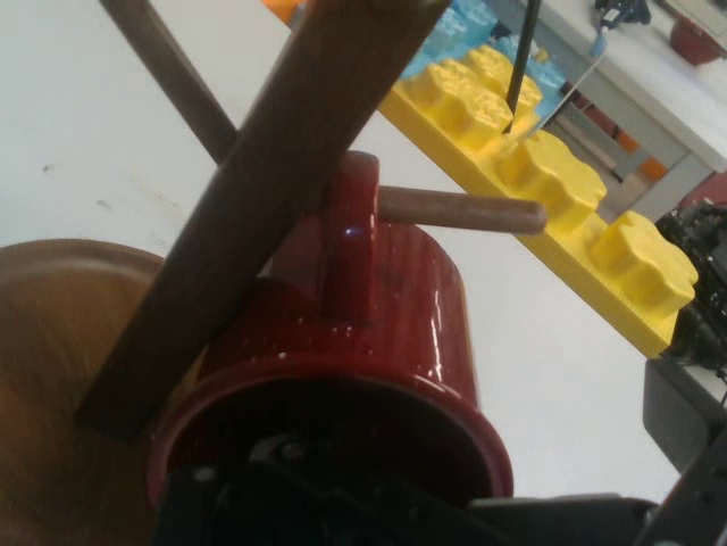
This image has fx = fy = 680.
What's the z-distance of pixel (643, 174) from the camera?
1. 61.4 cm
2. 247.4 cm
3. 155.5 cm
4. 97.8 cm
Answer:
2. 247.4 cm
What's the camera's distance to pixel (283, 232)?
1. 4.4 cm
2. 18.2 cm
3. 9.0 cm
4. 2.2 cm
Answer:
2. 18.2 cm
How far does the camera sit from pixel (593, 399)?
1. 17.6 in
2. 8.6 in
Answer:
1. 17.6 in
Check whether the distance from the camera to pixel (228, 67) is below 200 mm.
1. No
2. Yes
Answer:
1. No
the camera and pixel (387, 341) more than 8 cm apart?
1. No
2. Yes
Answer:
2. Yes
